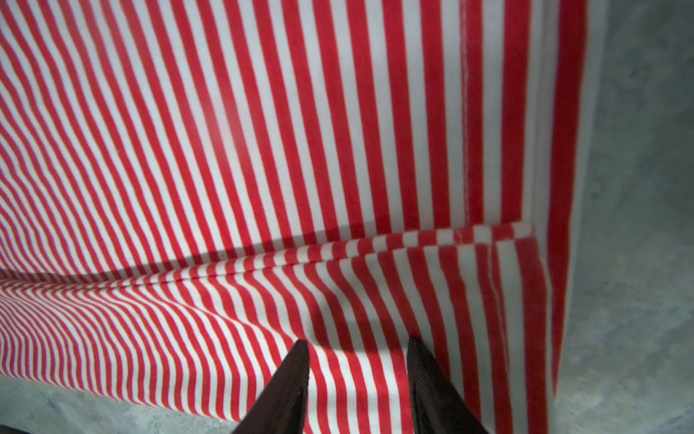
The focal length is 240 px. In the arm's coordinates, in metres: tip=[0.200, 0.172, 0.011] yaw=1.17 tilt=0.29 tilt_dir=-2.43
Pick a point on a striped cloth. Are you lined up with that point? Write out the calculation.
Striped cloth: pixel (220, 137)
Where the gripper would land: (354, 350)
Error right in the image ≈ -0.046 m
Error up in the image ≈ 0.075 m
Image right, in the arm's axes = (cos(yaw), sin(yaw)) = (cos(1.17), sin(1.17)) = (0.390, 0.921)
Image up, in the arm's axes = (-sin(yaw), cos(yaw)) = (-0.921, 0.390)
Move = error right × image right + error up × image up = -0.046 × (0.390, 0.921) + 0.075 × (-0.921, 0.390) = (-0.087, -0.013) m
Goal = tip + move = (0.200, 0.172) + (-0.087, -0.013) = (0.113, 0.159) m
Length of the move = √((-0.087)² + (-0.013)²) = 0.088 m
Lined up (within 0.02 m)? 0.088 ≥ 0.02, so no
